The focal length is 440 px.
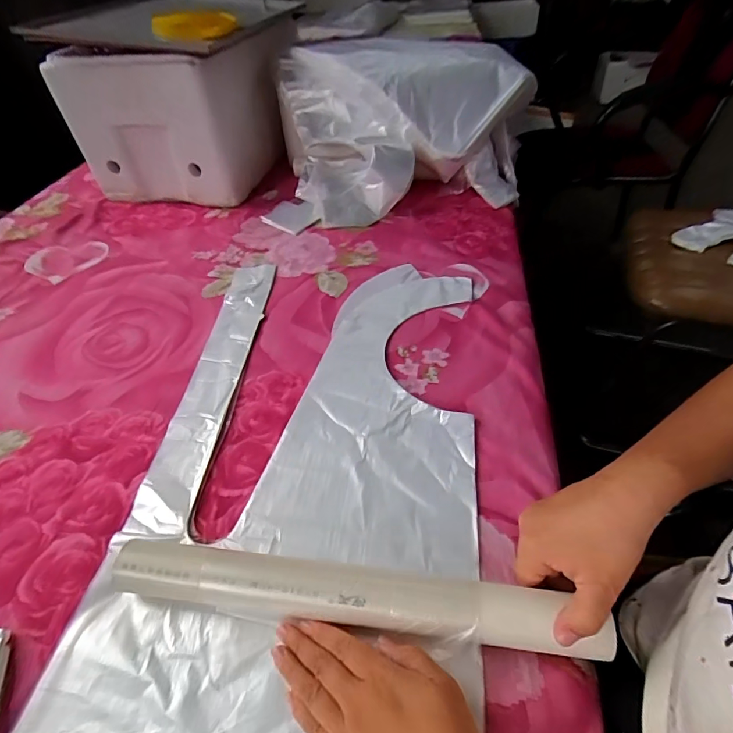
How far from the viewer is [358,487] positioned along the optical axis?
0.410 metres

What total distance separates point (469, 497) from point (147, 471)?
0.308 meters

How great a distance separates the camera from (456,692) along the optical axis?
0.900ft

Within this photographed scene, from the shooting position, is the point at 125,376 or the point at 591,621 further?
the point at 125,376

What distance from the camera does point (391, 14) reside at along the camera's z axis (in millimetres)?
2282

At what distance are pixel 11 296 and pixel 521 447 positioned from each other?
2.357 feet

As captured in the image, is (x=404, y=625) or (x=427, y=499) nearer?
(x=404, y=625)

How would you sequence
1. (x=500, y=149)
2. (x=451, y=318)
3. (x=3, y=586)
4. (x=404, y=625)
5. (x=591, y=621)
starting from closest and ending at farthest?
(x=591, y=621) < (x=404, y=625) < (x=3, y=586) < (x=451, y=318) < (x=500, y=149)

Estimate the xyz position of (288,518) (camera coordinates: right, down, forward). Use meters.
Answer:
(-0.069, 0.135, 0.392)

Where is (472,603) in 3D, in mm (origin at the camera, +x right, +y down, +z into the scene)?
(76, 169, 315)

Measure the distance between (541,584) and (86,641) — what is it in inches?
13.39

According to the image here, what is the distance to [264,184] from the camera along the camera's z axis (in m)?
0.846

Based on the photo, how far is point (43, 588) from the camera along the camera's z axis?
1.170 feet

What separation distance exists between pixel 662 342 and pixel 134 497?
139.2 cm

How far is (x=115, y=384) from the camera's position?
51.2cm

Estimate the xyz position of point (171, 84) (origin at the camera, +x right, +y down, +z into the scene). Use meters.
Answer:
(-0.292, -0.421, 0.660)

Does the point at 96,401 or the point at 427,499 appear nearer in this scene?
the point at 427,499

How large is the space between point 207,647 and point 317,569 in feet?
0.312

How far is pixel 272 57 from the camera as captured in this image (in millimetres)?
759

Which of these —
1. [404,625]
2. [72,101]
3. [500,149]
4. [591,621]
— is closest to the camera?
[591,621]

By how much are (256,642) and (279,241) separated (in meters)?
0.566

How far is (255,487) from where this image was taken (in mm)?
410

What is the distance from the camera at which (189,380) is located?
514 millimetres
